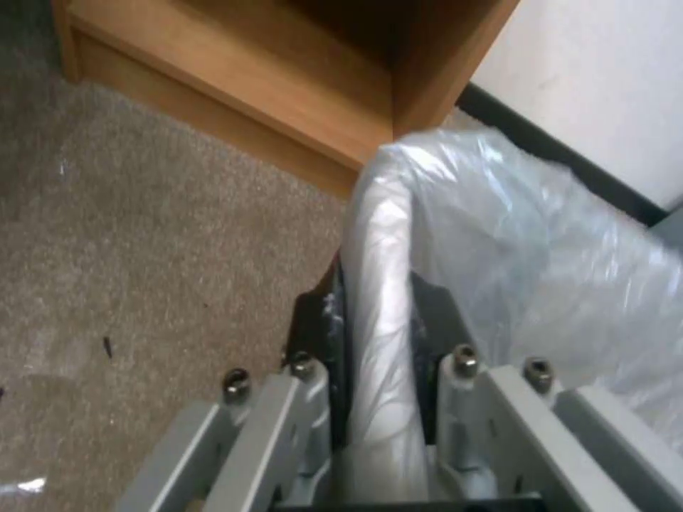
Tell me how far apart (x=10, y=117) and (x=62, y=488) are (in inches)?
10.85

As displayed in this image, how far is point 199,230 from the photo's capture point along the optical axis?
38.5 centimetres

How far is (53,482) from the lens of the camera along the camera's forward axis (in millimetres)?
259

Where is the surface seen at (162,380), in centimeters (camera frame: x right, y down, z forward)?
(-16.5, 8.2, 31.5)

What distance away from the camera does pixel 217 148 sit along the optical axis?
0.432m

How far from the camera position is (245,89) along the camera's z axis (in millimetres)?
402

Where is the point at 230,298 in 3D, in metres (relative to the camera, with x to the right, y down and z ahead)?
(-0.119, 0.029, 0.372)

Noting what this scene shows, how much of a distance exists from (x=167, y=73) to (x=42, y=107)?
0.128 m

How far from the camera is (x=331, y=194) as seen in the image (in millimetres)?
489

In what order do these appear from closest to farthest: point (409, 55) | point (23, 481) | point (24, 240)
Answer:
point (23, 481), point (24, 240), point (409, 55)

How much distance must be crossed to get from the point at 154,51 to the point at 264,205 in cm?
17.1

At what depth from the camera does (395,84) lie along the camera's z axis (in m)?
0.521

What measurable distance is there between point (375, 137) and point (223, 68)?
0.203 meters

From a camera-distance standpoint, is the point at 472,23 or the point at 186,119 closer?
the point at 472,23

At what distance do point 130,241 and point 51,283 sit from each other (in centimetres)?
6.9

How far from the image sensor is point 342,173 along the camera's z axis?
46.6 cm

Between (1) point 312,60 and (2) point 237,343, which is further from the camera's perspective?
(1) point 312,60

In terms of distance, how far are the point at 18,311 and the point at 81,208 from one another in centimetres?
8.8

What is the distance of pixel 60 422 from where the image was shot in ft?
0.895

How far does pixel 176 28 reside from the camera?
38.9 centimetres

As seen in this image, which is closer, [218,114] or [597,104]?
[218,114]

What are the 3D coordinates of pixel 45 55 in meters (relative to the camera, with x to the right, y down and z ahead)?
(-0.326, -0.171, 0.373)

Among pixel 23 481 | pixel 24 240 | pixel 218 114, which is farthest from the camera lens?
pixel 218 114
